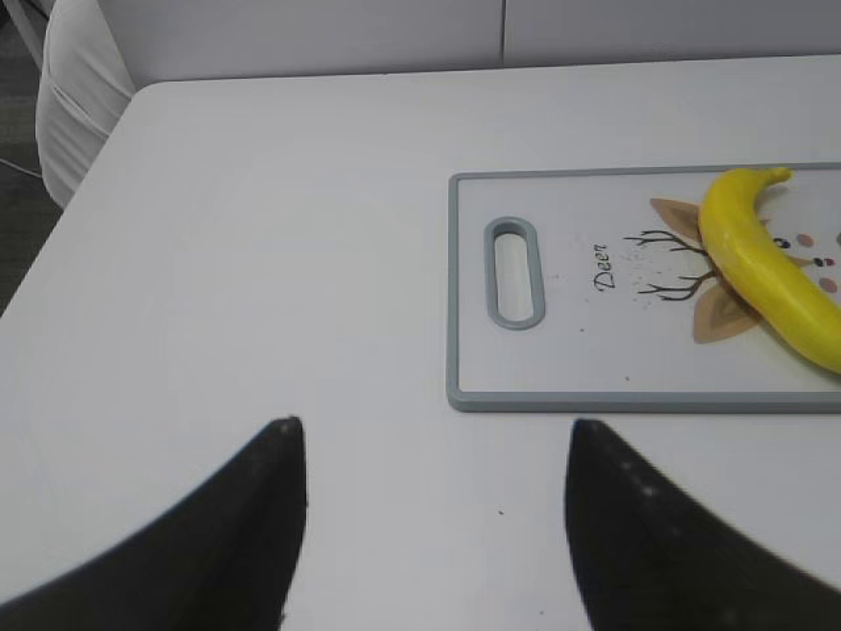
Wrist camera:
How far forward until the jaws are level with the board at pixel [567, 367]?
Approx. 26.4 cm.

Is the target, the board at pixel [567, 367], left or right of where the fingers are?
Hmm, right.

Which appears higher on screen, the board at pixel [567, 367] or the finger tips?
The board at pixel [567, 367] is higher in the image.

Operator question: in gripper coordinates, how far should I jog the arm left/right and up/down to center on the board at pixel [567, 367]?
You'd move 8.6 cm to the right and 11.2 cm down.

